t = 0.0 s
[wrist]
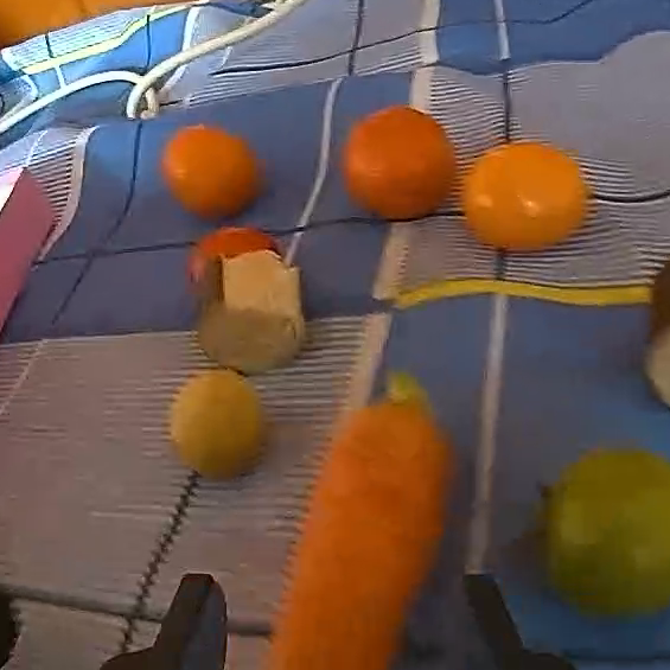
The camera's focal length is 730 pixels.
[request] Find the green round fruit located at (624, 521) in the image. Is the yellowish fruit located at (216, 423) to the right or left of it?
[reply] left
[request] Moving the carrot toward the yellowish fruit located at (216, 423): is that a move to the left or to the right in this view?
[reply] left
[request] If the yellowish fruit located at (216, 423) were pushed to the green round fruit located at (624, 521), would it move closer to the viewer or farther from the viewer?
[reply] closer
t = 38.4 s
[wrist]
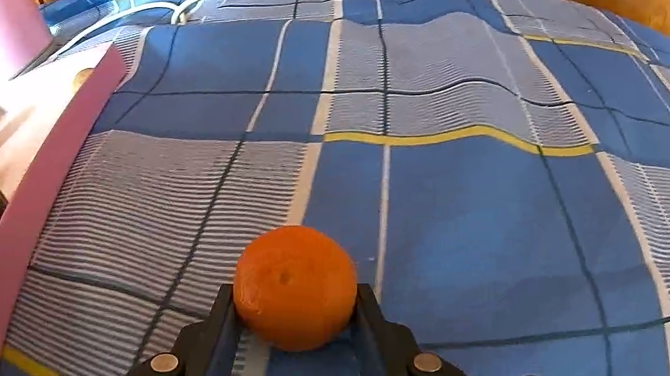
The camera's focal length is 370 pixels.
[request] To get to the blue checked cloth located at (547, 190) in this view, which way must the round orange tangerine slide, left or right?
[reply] right
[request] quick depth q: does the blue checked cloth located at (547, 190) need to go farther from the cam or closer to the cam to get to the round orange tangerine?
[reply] closer
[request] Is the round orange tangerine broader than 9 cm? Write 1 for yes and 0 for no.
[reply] 0
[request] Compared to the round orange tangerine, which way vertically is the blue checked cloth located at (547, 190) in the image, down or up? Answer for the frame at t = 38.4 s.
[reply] up
